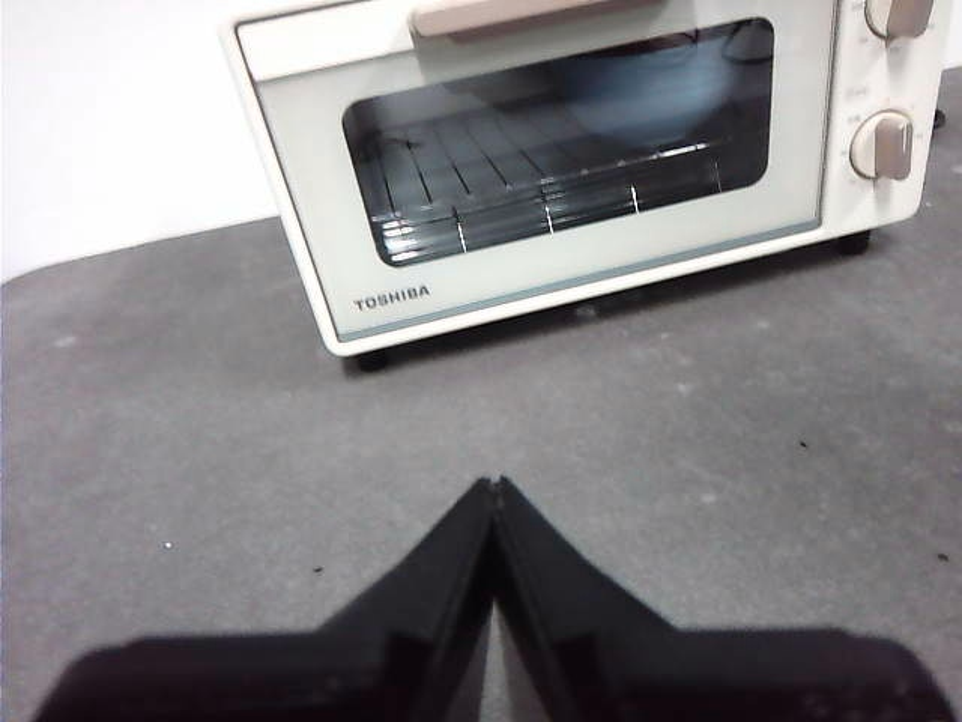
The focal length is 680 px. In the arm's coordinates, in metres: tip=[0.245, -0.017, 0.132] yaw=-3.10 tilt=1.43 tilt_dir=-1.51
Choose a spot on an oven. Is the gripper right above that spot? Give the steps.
Oven: at (653, 166)
Spot straight below the gripper: below the image
Offset right in the image ≈ 0.085 m
Offset up in the image ≈ 0.280 m
Image right, in the arm's axes = (cos(yaw), sin(yaw)) = (cos(-3.10), sin(-3.10)) = (-0.999, -0.042)
Image up, in the arm's axes = (-sin(yaw), cos(yaw)) = (0.042, -0.999)
Move = offset right × image right + offset up × image up = 0.085 × (-0.999, -0.042) + 0.280 × (0.042, -0.999) = (-0.073, -0.283) m
Target = tip + move = (0.245, -0.017) + (-0.073, -0.283) = (0.172, -0.300) m
Distance to move = √((-0.073)² + (-0.283)²) = 0.292 m
Lined up (within 0.02 m)? 0.292 ≥ 0.02, so no
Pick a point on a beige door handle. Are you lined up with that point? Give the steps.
Beige door handle: at (442, 23)
Spot straight below the gripper: below the image
Offset right in the image ≈ -0.010 m
Offset up in the image ≈ 0.227 m
Image right, in the arm's axes = (cos(yaw), sin(yaw)) = (cos(-3.10), sin(-3.10)) = (-0.999, -0.042)
Image up, in the arm's axes = (-sin(yaw), cos(yaw)) = (0.042, -0.999)
Move = offset right × image right + offset up × image up = -0.010 × (-0.999, -0.042) + 0.227 × (0.042, -0.999) = (0.020, -0.226) m
Target = tip + move = (0.245, -0.017) + (0.020, -0.226) = (0.265, -0.243) m
Distance to move = √(0.020² + (-0.226)²) = 0.227 m
Lined up (within 0.02 m)? 0.227 ≥ 0.02, so no
